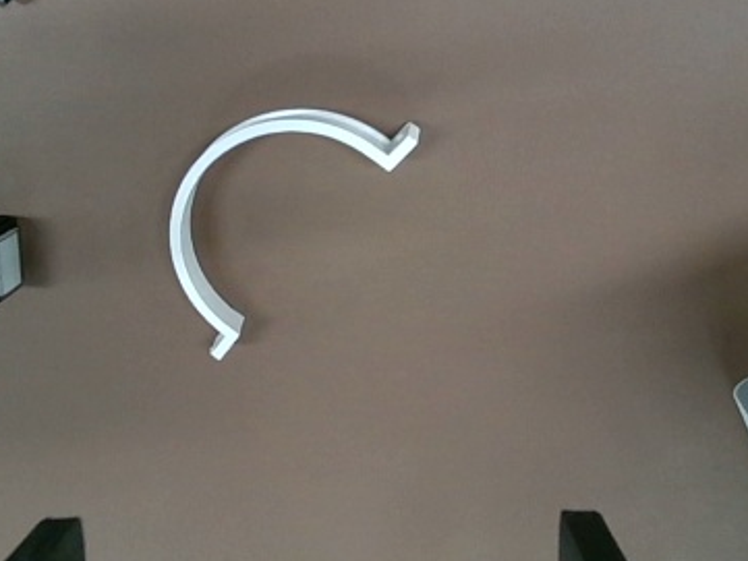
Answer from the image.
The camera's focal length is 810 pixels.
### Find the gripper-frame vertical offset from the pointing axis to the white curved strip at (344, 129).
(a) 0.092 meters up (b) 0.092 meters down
(a) 0.092 meters up

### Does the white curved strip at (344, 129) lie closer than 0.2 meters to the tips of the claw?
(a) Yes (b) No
(b) No

